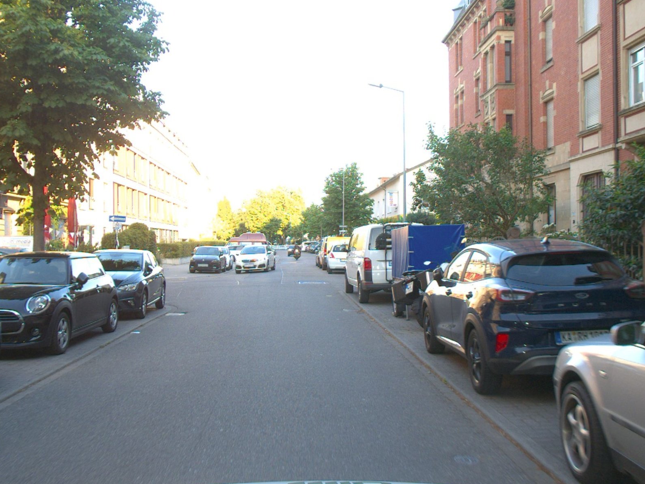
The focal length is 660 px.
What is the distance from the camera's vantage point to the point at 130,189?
62.9 metres

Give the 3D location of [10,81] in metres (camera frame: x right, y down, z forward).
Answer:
(-5.92, -2.89, 12.30)

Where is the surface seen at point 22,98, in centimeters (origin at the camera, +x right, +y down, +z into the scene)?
(-628, -286, 1359)

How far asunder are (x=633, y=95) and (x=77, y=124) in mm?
17375

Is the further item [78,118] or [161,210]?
[161,210]

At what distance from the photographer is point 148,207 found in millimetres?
70930

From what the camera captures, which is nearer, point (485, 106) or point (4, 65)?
point (4, 65)

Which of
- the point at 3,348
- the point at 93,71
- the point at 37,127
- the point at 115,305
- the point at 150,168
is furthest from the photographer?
the point at 150,168

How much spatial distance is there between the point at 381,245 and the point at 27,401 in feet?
36.5

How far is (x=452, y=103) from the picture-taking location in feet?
153

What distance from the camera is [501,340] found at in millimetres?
6302

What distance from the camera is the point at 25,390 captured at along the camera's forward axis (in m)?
7.23

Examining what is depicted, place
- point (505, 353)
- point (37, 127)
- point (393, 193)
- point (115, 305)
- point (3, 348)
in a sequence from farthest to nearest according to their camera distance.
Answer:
1. point (393, 193)
2. point (37, 127)
3. point (115, 305)
4. point (3, 348)
5. point (505, 353)

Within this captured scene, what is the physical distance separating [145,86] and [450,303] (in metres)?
9.32

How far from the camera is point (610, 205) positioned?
1152 cm

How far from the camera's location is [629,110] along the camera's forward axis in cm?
2149

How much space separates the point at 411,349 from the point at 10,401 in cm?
553

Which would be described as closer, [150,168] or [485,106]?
[485,106]

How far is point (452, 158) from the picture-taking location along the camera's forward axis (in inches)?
813

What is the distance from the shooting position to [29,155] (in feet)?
49.0

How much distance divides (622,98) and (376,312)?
12.5m

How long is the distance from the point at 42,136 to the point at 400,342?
329 inches

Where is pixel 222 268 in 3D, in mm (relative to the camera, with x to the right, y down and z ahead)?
(-5717, 1424, 37354)
